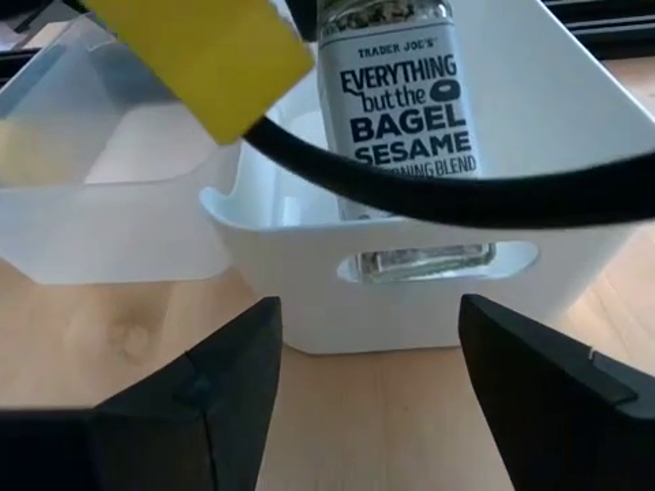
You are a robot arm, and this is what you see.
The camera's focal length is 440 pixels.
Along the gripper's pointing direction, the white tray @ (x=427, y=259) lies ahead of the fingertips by 0.029 meters.
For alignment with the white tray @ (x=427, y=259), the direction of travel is right.
